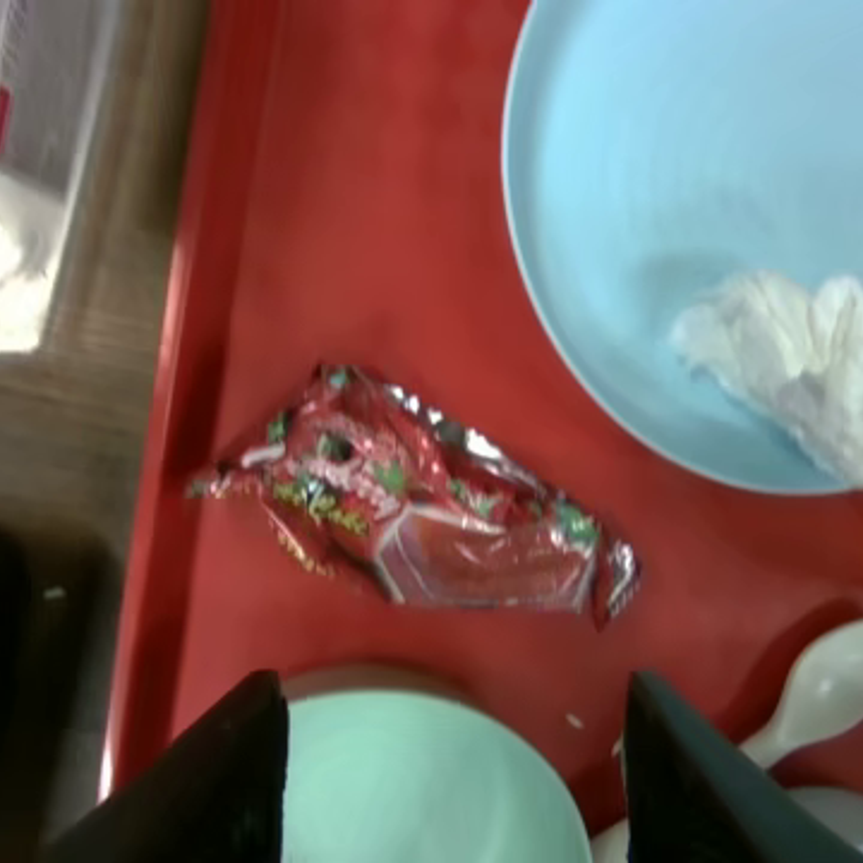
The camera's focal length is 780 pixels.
Compared with the small red wrapper at (408, 514), the white tissue at (787, 346) sits to the right in the photo.
In this shot, the vertical image direction of the white tissue at (787, 346) with respect to the small red wrapper at (408, 514) is up.
